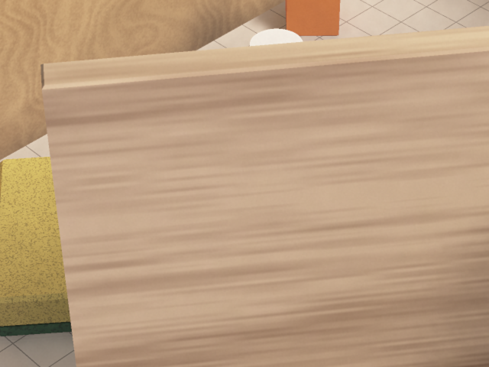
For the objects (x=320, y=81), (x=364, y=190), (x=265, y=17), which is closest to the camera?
(x=320, y=81)

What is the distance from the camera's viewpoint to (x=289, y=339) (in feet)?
1.871

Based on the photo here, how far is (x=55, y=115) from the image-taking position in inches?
19.02

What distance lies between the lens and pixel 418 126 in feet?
1.666

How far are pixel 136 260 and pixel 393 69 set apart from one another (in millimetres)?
120

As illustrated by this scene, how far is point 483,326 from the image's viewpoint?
0.581 metres

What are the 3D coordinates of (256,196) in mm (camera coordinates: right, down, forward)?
(4, 5, 519)

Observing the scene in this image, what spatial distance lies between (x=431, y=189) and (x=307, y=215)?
0.151 feet

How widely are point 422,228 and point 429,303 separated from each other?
0.041 metres

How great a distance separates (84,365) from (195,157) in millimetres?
110

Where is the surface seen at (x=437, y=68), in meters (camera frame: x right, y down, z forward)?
(0.066, -0.039, 0.492)

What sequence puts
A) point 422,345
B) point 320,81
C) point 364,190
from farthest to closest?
point 422,345
point 364,190
point 320,81

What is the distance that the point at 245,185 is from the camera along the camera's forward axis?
0.515 meters

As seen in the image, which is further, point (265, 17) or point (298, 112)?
point (265, 17)

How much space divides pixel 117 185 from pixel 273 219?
60 millimetres

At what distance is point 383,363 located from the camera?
587 millimetres

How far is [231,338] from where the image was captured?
565 mm

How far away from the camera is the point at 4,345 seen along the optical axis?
67.3 cm

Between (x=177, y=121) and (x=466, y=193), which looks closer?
(x=177, y=121)

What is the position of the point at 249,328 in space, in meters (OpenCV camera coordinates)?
(0.002, 0.056, 0.563)

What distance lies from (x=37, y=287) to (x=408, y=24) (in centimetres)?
31.3

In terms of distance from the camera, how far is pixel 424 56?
488 mm
